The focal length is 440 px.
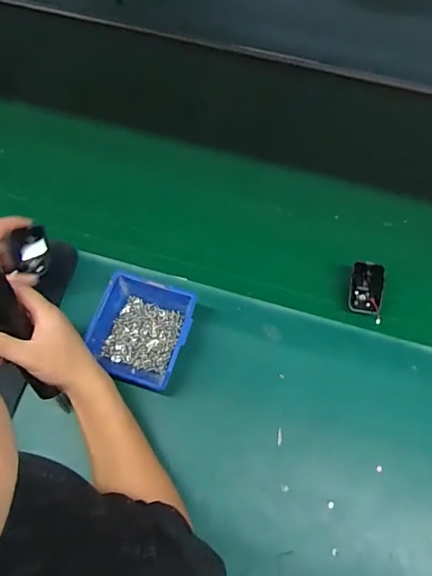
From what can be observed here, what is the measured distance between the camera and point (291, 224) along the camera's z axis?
2.243 feet

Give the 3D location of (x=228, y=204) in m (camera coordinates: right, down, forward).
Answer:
(0.019, -0.133, 0.696)

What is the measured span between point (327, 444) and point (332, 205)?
365 mm

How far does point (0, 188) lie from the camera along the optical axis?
0.693 meters

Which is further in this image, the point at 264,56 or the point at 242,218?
the point at 264,56

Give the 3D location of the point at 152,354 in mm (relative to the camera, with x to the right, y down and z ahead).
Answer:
(-82, 87, 569)

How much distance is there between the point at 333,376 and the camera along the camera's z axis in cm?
57.1

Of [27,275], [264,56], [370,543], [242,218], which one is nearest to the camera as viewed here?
[370,543]

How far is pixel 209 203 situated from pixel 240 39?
417 mm

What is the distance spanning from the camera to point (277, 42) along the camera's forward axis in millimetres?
872

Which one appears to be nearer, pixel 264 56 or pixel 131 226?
pixel 131 226

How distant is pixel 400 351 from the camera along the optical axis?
0.583m

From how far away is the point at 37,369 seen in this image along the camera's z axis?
0.440 meters

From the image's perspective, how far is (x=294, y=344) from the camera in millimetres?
591

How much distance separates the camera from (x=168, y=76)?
0.876 meters

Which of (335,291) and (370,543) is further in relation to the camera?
(335,291)

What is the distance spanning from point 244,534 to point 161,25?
928 millimetres

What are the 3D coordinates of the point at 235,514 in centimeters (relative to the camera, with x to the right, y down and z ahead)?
(2.2, 25.7, 49.8)

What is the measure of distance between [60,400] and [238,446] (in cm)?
22.4

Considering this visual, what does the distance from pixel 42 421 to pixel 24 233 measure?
0.242m

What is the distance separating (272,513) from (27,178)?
23.85 inches

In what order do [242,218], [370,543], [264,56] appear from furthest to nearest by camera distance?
1. [264,56]
2. [242,218]
3. [370,543]

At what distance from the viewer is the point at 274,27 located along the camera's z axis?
34.88 inches
